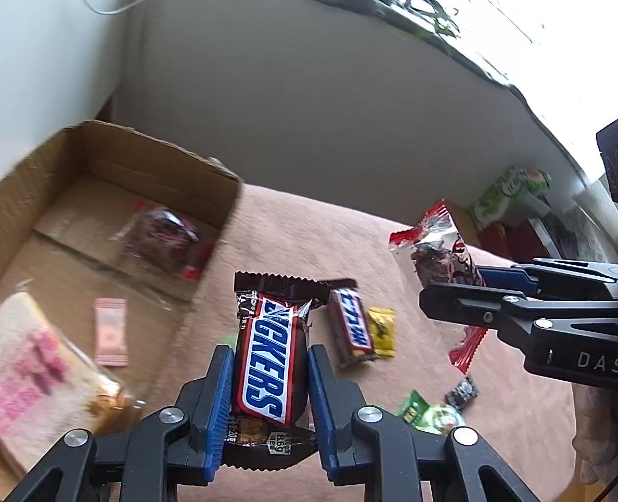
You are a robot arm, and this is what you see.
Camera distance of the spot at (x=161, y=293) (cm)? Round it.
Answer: 23
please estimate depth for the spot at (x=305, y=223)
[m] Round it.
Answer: 0.33
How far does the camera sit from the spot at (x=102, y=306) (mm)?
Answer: 198
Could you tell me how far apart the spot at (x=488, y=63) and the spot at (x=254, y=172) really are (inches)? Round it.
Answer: 31
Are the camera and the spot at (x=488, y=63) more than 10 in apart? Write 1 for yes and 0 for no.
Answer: 1
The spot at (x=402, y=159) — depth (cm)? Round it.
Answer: 88
